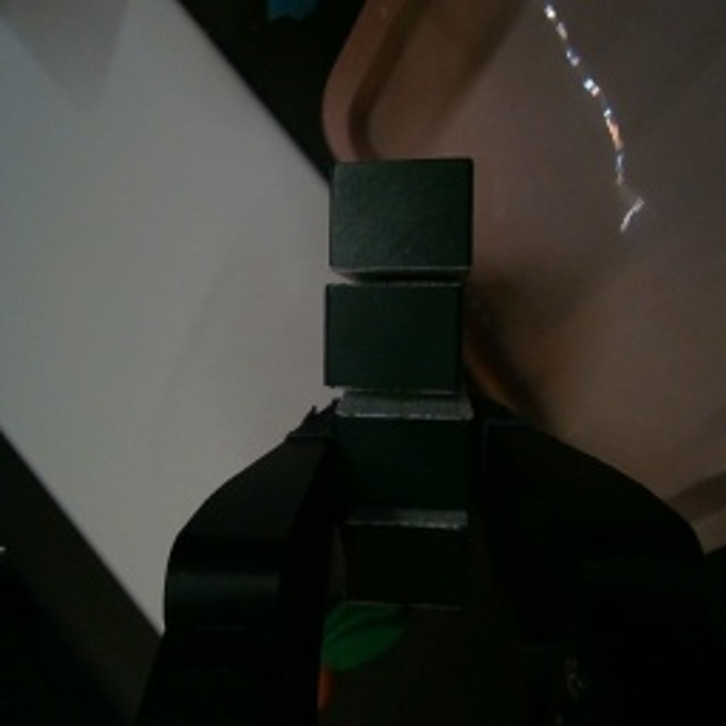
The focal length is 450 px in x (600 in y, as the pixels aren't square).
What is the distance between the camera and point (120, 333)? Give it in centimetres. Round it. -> Approximately 26 centimetres.
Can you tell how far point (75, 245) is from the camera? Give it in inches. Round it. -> Approximately 10 inches.
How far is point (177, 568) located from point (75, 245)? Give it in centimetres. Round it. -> Approximately 24 centimetres.
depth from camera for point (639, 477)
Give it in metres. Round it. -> Approximately 0.20 metres.
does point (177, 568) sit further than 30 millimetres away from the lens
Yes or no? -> Yes.
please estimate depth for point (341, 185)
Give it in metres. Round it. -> Approximately 0.11 metres.
